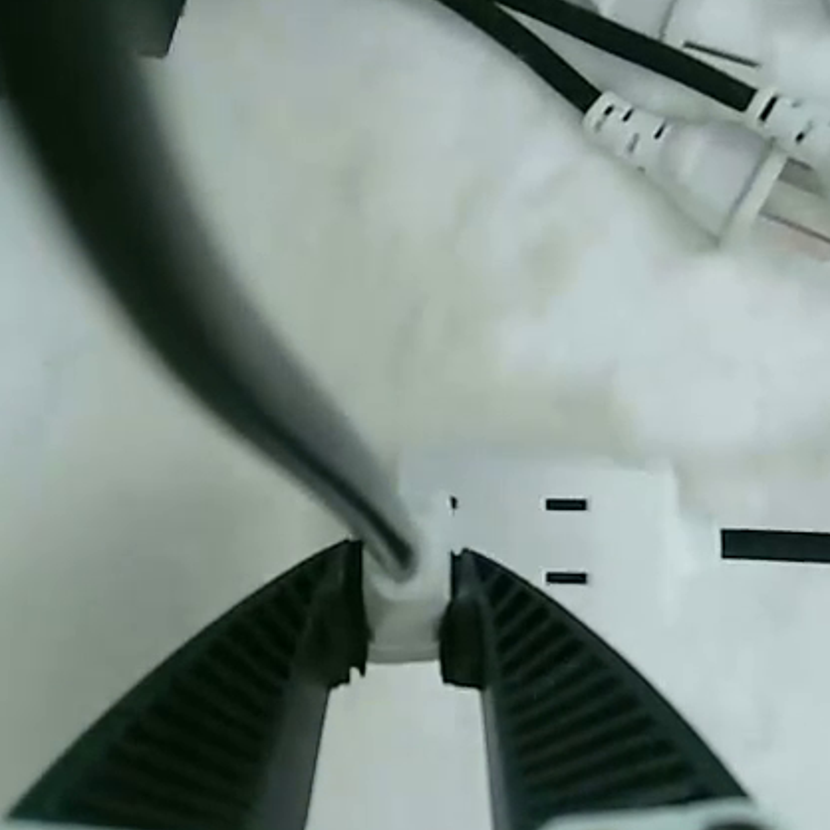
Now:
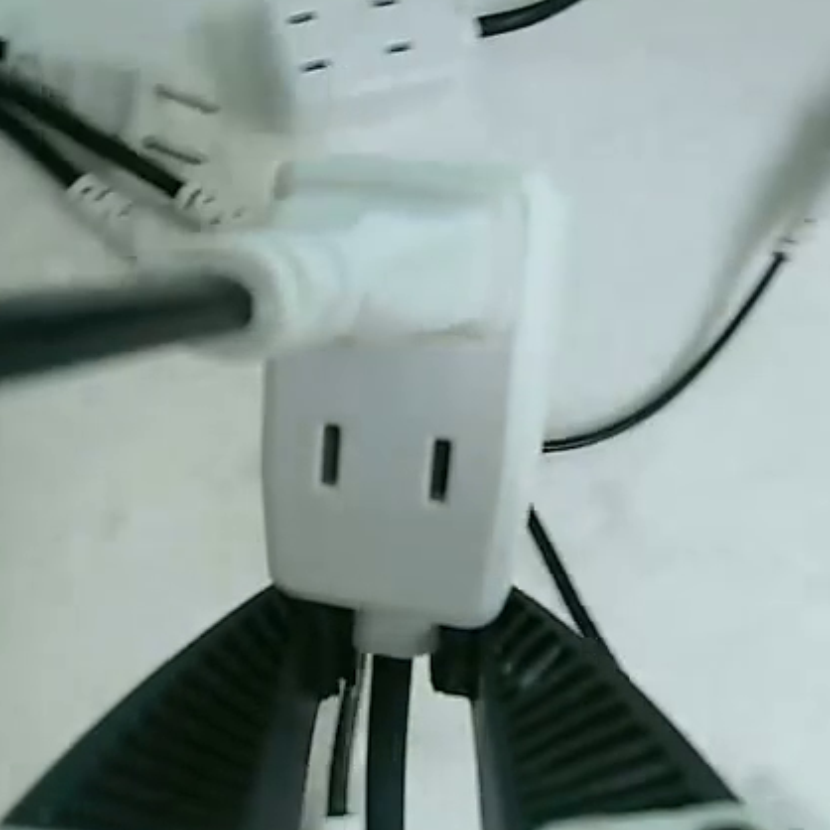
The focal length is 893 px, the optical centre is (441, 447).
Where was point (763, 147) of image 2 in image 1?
out of view
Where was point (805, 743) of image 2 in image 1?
out of view
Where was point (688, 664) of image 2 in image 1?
out of view
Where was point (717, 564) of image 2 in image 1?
out of view
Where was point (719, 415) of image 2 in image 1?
out of view
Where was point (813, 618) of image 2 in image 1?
out of view
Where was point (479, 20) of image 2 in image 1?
out of view
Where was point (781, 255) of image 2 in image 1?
out of view
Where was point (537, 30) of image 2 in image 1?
out of view
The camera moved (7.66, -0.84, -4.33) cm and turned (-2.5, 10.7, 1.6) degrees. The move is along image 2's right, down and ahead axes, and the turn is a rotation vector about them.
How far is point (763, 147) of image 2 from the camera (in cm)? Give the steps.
Match in image 1: out of view, so can't triangulate
Depth ≈ 25.4 cm
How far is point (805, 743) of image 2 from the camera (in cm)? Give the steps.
Match in image 1: out of view, so can't triangulate
Depth ≈ 25.4 cm
